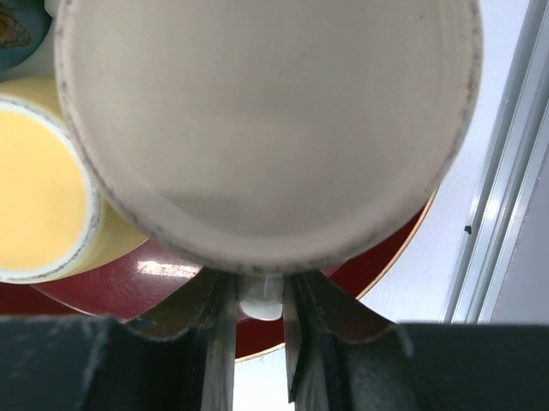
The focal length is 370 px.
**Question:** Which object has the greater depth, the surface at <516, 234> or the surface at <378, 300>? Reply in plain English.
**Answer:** Of the surface at <516, 234> and the surface at <378, 300>, the more distant from the viewpoint is the surface at <516, 234>.

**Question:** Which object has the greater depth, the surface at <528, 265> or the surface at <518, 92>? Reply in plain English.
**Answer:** Of the surface at <528, 265> and the surface at <518, 92>, the more distant from the viewpoint is the surface at <528, 265>.

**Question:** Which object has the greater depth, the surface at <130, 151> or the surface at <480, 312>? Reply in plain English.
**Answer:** Of the surface at <130, 151> and the surface at <480, 312>, the more distant from the viewpoint is the surface at <480, 312>.

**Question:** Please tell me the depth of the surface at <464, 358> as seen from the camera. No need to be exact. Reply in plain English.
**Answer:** The z-distance from the camera to the surface at <464, 358> is 3 cm.

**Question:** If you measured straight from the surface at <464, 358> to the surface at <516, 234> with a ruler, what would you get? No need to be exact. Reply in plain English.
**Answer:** The Euclidean distance from the surface at <464, 358> to the surface at <516, 234> measures 30 cm.

